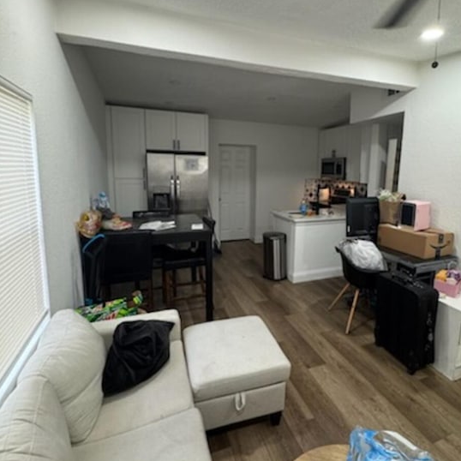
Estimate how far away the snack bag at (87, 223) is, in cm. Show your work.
Edge pixels: (88, 209), (88, 238)
Physical span ≈ 24.1 cm
Span in the image = 238 - 209 = 29 px
Focal length ≈ 280 px
Distance from the camera = focal length · physical span / span in the image = 280 · 24.1 / 29 = 232.7 cm
